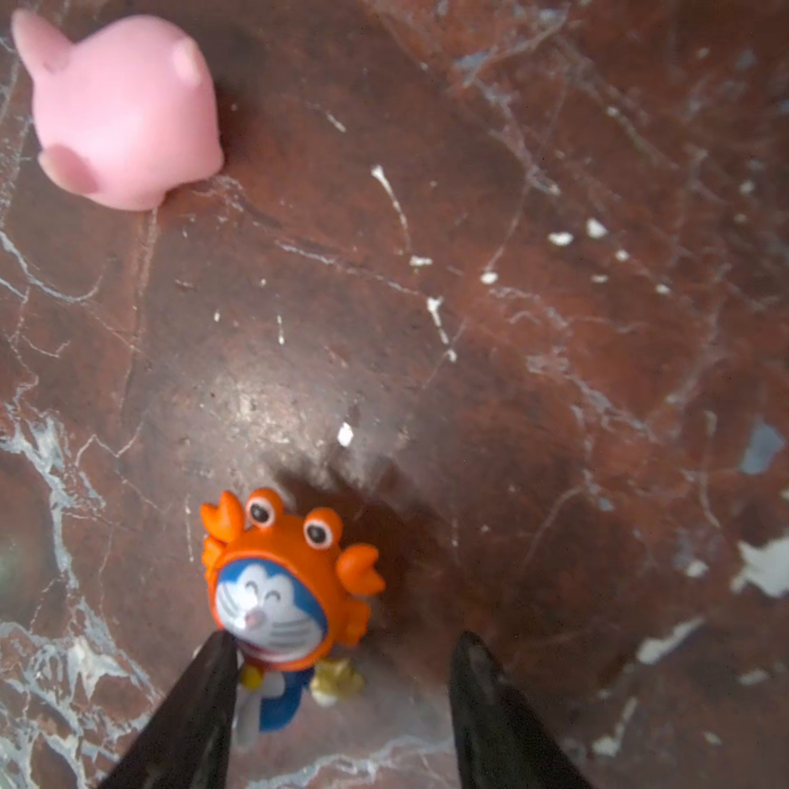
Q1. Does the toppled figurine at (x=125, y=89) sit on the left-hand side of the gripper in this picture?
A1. yes

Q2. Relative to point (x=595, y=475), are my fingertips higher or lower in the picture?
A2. In the picture, the fingertips appear lower than point (x=595, y=475).

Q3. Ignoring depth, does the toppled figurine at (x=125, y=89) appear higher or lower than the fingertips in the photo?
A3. The toppled figurine at (x=125, y=89) is higher in the photo.

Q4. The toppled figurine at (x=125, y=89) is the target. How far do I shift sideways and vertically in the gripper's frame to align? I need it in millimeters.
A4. You'd move 42 millimeters left and 99 millimeters up.

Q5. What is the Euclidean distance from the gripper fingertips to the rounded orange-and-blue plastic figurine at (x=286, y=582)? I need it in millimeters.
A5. Something like 22 millimeters.

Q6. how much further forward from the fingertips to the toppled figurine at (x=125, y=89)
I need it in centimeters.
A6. Roughly 4.5 centimeters ahead of the tips.

